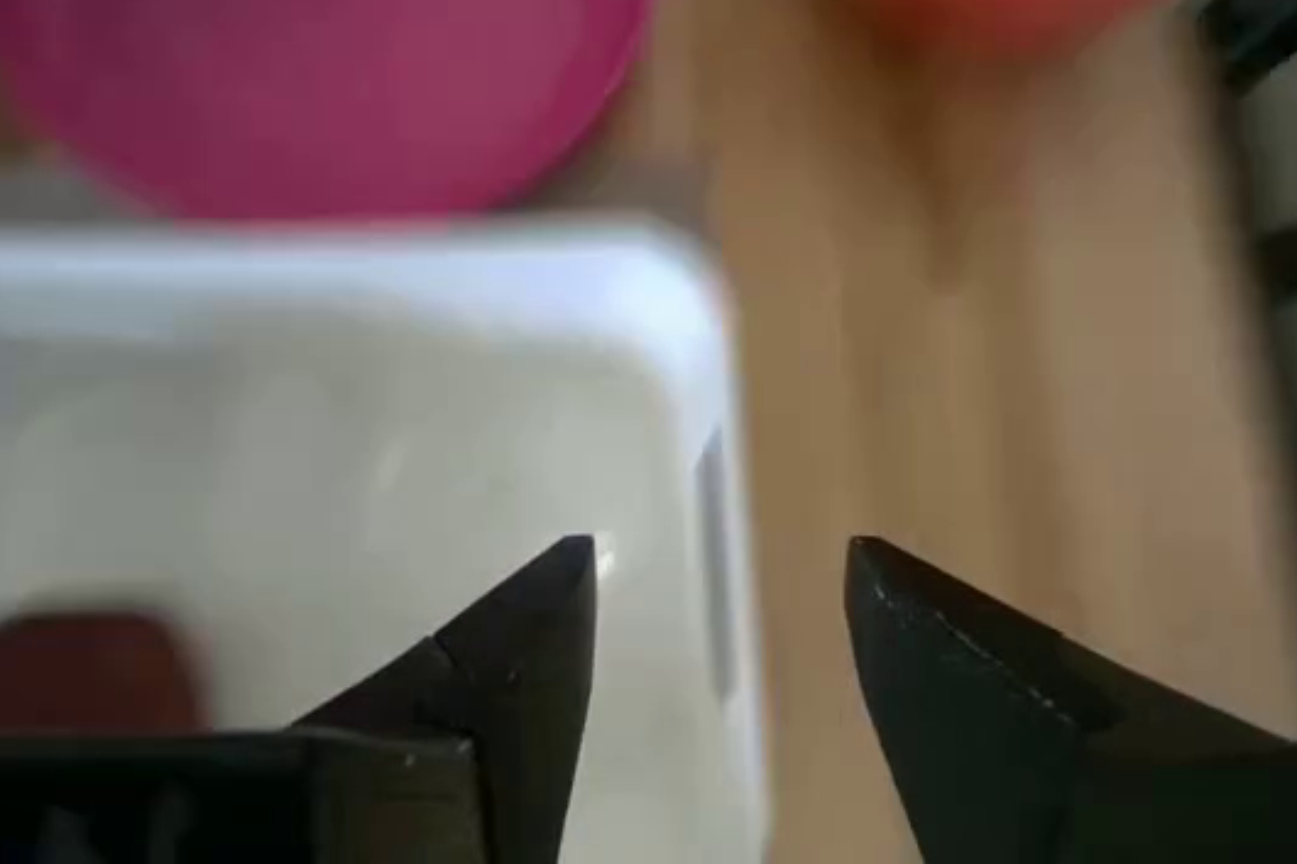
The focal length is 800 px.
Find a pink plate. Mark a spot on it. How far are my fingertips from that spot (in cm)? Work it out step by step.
Where the fingertips would meet: pixel (724, 568), depth ≈ 11.0 cm
Pink plate: pixel (260, 101), depth ≈ 23.8 cm
Forward = object depth - fingertip depth = 23.8 - 11.0 = 12.8 cm
Right of the fingertips ≈ -12.8 cm
Down from the fingertips ≈ -11.8 cm
Total distance = √(forward² + right² + down²) = √(12.8² + (-12.8)² + (-11.8)²) = 21.6 cm
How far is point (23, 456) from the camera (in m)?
0.216
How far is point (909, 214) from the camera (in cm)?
25.0
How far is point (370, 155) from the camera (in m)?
0.237
